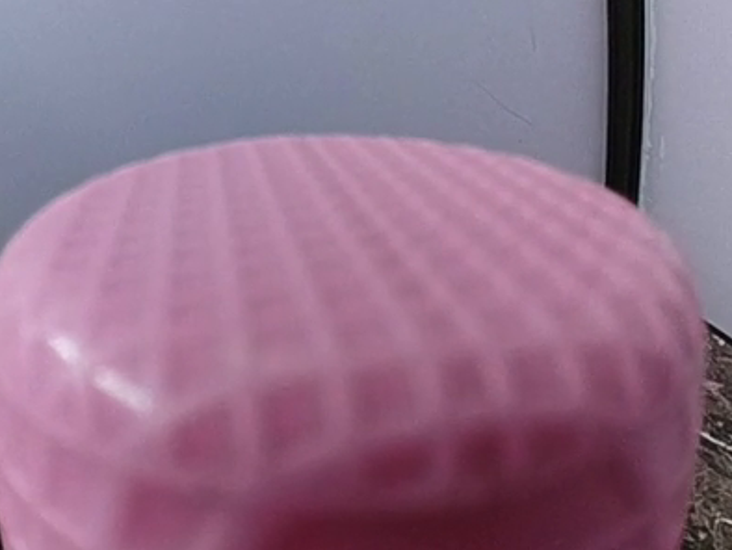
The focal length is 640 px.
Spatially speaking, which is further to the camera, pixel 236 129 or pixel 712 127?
pixel 712 127

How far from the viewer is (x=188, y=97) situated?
1.604 feet

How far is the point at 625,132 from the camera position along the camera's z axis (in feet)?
2.14

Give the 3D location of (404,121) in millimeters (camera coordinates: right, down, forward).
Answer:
(35, -141, 574)

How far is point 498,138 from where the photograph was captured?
621 mm

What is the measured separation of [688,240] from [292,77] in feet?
1.46

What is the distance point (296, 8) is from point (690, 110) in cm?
40.0

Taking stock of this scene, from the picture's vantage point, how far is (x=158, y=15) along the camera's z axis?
452 millimetres

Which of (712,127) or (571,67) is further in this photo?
(571,67)

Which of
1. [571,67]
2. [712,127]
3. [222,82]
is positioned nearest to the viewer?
[222,82]

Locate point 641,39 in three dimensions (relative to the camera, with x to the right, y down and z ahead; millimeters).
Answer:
(294, -252, 606)

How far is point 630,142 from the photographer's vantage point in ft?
2.15

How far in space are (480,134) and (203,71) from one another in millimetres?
274

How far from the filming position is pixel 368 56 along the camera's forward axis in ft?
1.76

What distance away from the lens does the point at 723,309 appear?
1.973ft

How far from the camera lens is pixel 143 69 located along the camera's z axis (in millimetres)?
464

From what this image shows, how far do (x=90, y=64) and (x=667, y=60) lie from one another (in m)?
0.55

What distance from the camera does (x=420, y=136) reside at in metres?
0.59

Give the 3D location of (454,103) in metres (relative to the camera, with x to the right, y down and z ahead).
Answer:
(0.084, -0.163, 0.587)

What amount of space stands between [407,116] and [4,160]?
1.156 feet

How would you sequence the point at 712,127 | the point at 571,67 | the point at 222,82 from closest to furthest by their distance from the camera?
the point at 222,82, the point at 712,127, the point at 571,67

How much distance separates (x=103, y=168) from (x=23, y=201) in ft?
0.24

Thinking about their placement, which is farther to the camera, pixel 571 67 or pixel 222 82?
pixel 571 67
